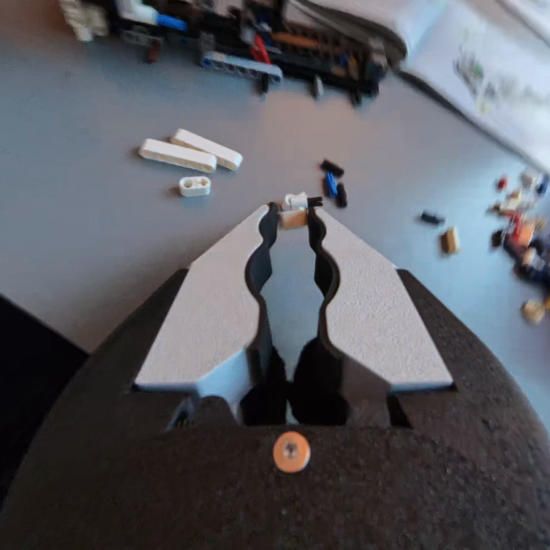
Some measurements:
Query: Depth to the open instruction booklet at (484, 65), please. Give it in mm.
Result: 273 millimetres.
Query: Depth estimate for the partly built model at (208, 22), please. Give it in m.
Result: 0.170 metres.
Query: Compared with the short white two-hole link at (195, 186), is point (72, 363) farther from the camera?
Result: No.
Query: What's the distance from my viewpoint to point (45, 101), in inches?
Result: 6.5 inches.
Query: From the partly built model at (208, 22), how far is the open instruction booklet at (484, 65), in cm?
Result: 28.1 centimetres.
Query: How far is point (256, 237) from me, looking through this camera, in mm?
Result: 109 millimetres.
